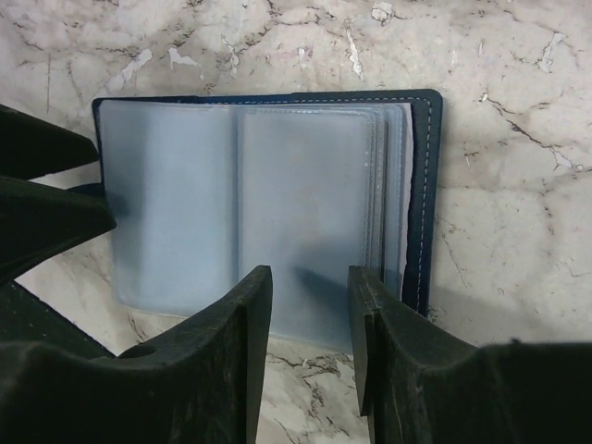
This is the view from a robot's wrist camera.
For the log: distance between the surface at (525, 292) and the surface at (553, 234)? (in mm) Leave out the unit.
22
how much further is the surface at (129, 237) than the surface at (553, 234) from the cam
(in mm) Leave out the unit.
67
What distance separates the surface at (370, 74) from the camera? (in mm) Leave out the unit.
149
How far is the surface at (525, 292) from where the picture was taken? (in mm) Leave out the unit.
133
